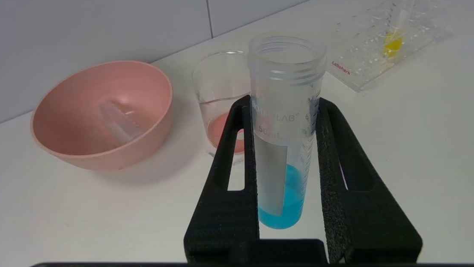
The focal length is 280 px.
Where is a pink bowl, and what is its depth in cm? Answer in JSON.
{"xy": [130, 83], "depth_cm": 37.5}
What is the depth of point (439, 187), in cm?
33.0
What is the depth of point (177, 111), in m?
0.41
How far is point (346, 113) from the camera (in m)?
0.41
